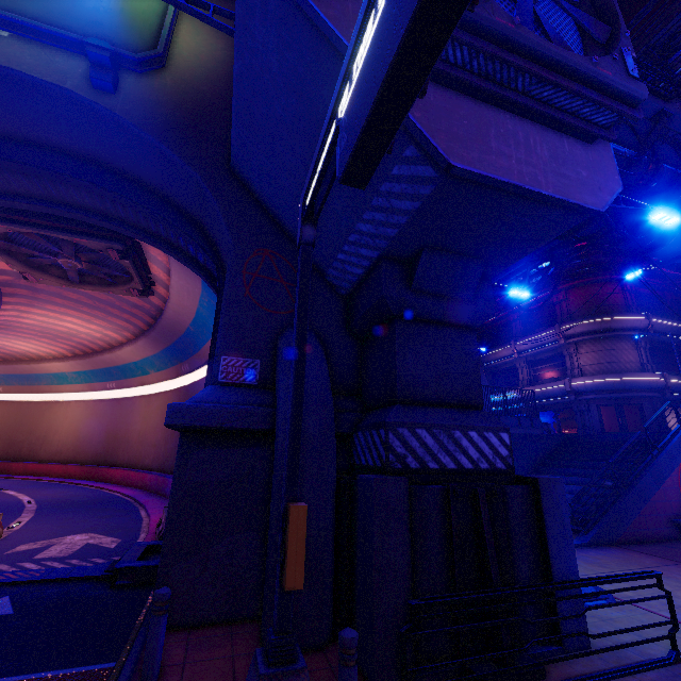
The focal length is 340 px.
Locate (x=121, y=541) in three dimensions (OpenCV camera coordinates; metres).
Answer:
(-7.92, 7.26, 12.33)

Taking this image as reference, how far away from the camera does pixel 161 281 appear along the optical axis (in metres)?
18.3

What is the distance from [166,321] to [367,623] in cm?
2119

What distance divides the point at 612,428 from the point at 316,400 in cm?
2840

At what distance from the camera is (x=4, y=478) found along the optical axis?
108 ft

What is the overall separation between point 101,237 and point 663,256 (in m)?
21.7

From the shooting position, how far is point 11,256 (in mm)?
15242

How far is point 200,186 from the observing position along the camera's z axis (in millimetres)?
9523

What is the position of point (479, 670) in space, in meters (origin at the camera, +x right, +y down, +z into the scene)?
(1.99, 4.74, 4.89)

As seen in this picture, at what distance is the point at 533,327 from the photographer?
32.6 m

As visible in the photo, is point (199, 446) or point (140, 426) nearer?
point (199, 446)

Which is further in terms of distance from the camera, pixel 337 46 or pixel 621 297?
pixel 621 297

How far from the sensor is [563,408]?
2859cm

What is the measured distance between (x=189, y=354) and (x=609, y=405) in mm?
31409

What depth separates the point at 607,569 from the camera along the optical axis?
9.83m

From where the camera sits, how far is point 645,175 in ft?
33.8

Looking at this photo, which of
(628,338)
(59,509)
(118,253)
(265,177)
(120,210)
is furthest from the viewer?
(628,338)

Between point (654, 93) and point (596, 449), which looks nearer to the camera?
point (654, 93)

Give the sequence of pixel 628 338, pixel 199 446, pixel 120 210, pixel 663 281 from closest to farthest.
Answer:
pixel 199 446
pixel 120 210
pixel 628 338
pixel 663 281

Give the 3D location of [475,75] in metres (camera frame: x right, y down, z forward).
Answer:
(2.10, -4.15, 5.32)

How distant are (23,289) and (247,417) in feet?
70.6

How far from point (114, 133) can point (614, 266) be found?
31718 mm

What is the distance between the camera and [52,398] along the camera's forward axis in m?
37.7
